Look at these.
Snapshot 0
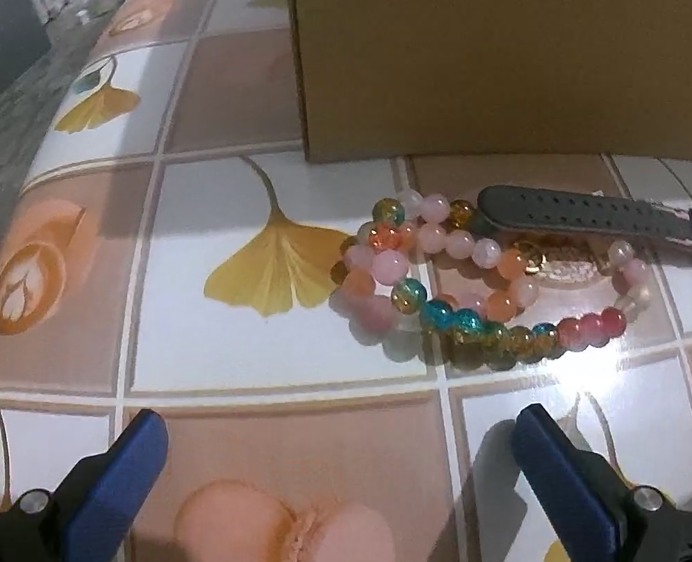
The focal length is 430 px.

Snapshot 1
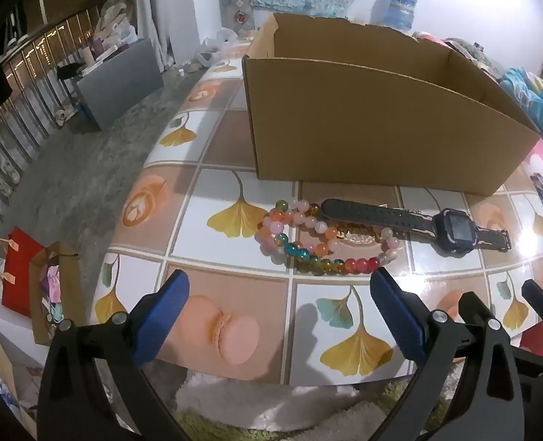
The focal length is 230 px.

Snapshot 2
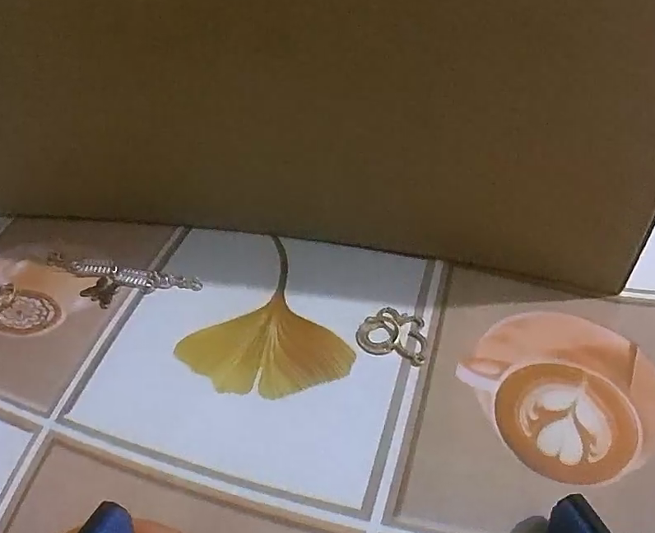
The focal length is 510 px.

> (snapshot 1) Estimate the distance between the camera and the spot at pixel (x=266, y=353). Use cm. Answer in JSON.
{"value_cm": 13.0}
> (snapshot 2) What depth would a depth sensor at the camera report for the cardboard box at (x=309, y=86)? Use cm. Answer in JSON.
{"value_cm": 13.5}
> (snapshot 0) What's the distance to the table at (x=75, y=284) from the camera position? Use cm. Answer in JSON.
{"value_cm": 12.8}
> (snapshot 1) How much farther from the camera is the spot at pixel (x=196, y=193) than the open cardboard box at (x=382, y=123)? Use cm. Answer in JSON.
{"value_cm": 6.5}
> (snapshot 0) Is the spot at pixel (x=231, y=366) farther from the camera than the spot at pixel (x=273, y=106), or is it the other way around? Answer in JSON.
{"value": "spot at pixel (x=273, y=106)"}
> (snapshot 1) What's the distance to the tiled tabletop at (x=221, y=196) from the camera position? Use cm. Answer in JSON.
{"value_cm": 19.1}
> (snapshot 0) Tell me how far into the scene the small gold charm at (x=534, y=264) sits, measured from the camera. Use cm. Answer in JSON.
{"value_cm": 13.6}
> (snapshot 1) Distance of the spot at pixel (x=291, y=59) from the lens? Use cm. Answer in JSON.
{"value_cm": 9.9}
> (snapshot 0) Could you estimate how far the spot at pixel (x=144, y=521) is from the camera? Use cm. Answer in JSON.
{"value_cm": 9.5}
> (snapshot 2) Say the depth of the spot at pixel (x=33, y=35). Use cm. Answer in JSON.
{"value_cm": 13.6}
